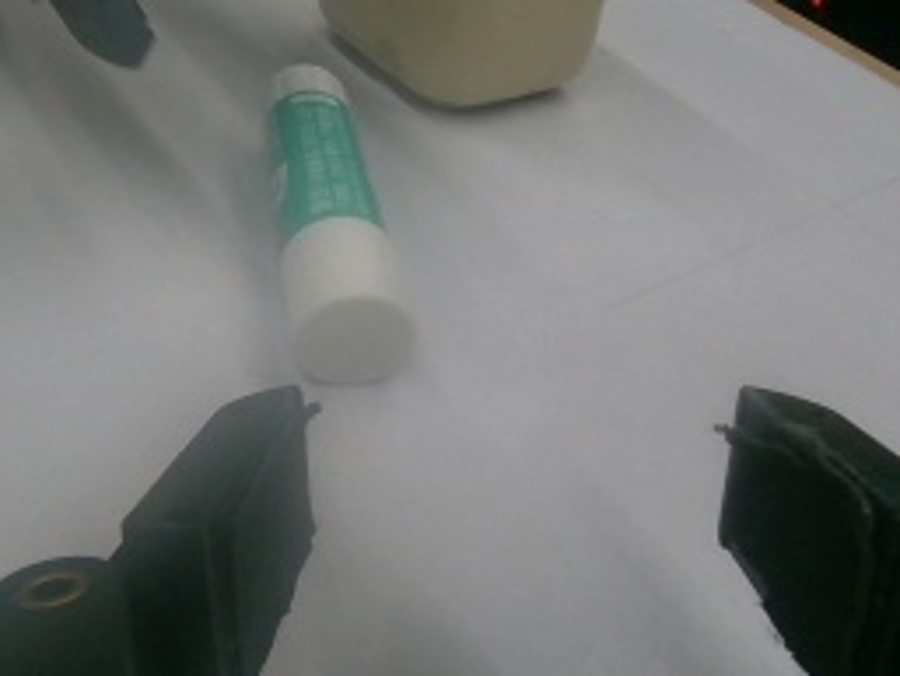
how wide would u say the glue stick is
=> 2.1 centimeters.
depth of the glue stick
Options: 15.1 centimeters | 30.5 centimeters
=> 15.1 centimeters
